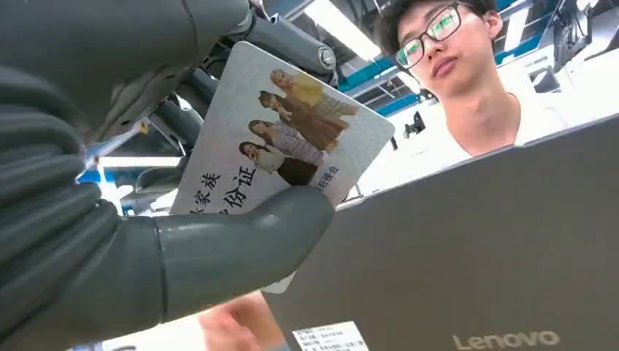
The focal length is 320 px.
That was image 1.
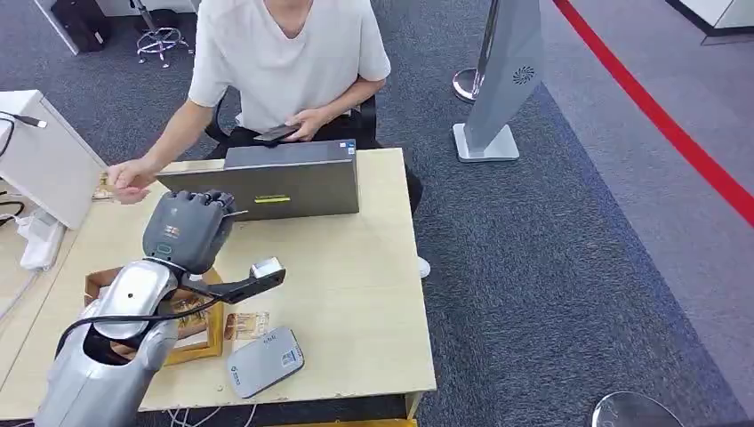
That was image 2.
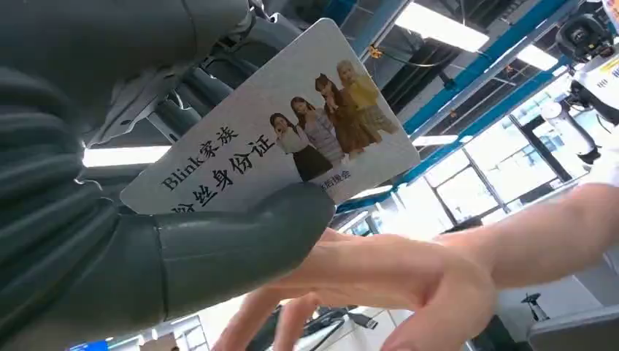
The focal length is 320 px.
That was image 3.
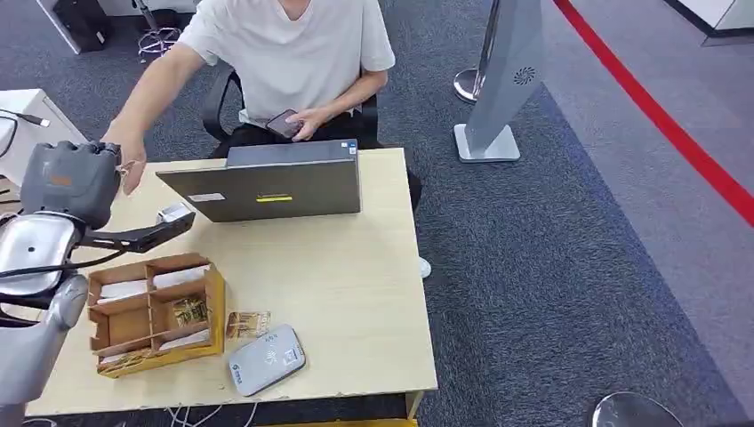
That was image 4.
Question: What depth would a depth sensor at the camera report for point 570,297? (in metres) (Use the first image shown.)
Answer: ~0.194 m

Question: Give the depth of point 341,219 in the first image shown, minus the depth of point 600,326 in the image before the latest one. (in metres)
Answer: 0.134 m

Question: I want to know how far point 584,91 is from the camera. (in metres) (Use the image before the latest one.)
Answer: ~1.363 m

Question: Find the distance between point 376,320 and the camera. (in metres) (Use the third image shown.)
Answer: ~0.466 m

